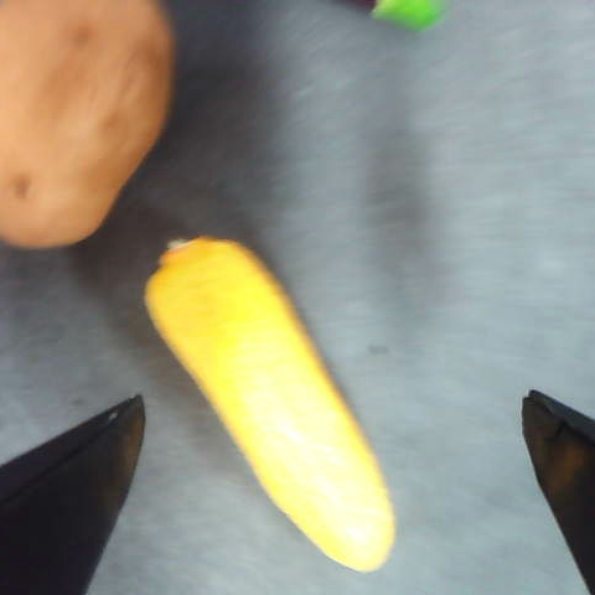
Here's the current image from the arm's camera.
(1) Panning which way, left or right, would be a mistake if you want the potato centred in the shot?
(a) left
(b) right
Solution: b
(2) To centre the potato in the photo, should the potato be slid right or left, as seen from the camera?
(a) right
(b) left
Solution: a
